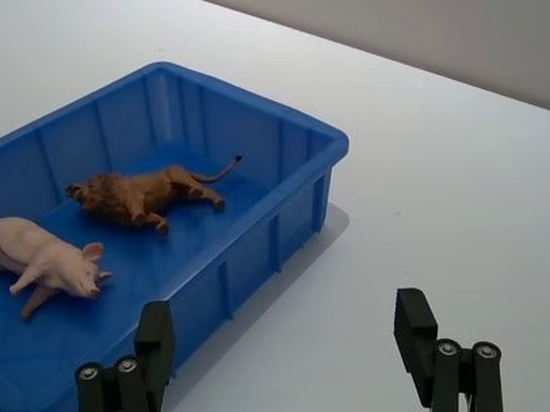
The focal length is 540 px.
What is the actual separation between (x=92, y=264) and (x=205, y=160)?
14.5cm

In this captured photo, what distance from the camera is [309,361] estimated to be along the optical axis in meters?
0.303

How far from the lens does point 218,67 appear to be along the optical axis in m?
0.562

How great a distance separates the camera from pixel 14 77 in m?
0.537

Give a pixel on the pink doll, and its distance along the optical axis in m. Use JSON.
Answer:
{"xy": [34, 256], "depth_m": 0.316}

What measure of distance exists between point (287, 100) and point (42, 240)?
0.273 m

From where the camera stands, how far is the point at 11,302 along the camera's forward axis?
324mm

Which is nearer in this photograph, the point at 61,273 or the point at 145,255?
the point at 61,273

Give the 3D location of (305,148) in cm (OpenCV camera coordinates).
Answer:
(2.1, -4.0, 36.5)

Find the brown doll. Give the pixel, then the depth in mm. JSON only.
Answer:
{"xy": [146, 194], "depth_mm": 364}

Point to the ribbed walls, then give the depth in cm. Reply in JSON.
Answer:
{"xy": [244, 243], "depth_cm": 28.3}

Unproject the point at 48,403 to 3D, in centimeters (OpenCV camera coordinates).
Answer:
(-8.7, 7.5, 20.6)

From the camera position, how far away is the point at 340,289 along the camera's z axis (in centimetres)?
34.1

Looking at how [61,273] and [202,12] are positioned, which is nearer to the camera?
[61,273]

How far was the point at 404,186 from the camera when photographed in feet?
1.376

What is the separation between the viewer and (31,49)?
0.585 meters

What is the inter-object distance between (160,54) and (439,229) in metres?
0.364

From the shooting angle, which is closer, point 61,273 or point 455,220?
point 61,273

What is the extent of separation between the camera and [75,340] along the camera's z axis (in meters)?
0.308

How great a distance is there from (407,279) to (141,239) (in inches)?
7.05
